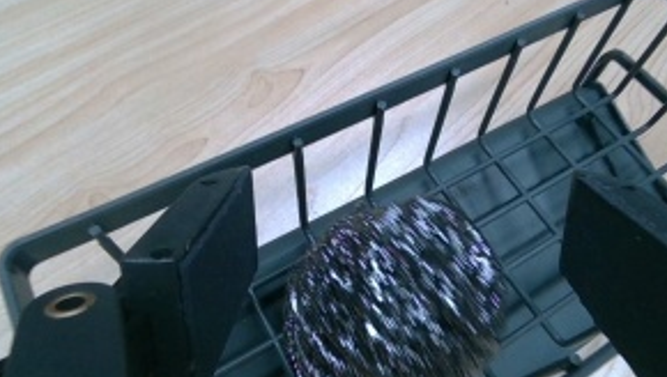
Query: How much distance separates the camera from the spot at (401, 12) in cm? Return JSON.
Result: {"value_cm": 30.0}
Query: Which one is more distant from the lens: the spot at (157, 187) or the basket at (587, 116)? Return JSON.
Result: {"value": "basket at (587, 116)"}
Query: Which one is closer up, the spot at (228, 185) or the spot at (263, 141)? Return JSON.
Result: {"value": "spot at (228, 185)"}
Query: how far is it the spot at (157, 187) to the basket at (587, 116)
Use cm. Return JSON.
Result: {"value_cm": 18.6}
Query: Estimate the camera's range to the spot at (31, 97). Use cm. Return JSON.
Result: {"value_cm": 26.3}
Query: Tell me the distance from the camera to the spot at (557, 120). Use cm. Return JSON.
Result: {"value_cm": 21.5}
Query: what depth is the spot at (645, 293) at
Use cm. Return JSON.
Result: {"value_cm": 7.4}
